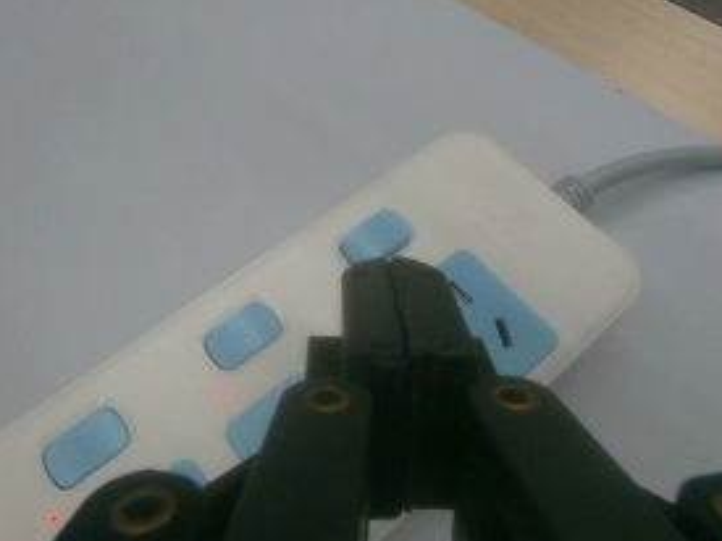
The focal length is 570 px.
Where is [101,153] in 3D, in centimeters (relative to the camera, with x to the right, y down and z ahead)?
(-9.4, -4.2, 20.1)

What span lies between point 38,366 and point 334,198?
0.106 metres

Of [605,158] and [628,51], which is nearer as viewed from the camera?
[605,158]

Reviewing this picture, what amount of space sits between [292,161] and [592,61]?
0.528 feet

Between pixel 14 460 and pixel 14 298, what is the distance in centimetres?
6.8

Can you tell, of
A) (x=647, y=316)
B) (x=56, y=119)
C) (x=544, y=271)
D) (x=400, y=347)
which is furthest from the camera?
(x=56, y=119)

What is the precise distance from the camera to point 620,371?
171 millimetres

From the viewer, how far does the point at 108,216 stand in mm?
188

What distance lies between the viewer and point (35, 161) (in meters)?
0.197

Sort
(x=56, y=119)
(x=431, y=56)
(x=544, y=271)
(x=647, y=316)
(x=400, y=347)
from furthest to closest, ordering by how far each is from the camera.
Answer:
1. (x=431, y=56)
2. (x=56, y=119)
3. (x=647, y=316)
4. (x=544, y=271)
5. (x=400, y=347)

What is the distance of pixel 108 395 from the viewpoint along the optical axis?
0.425ft

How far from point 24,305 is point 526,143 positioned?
0.181m

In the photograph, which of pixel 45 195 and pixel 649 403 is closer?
pixel 649 403

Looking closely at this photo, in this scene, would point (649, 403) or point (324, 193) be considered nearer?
point (649, 403)

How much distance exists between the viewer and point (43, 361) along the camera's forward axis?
16.3cm

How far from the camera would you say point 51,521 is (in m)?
0.116

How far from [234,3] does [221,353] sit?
17.5 cm

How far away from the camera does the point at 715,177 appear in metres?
0.209

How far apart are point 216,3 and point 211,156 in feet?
0.279

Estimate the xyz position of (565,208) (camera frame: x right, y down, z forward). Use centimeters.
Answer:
(5.7, -1.7, 16.3)

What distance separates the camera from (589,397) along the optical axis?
166 mm

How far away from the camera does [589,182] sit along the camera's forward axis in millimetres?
182

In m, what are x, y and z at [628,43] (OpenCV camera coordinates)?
(0.130, -0.110, 0.281)
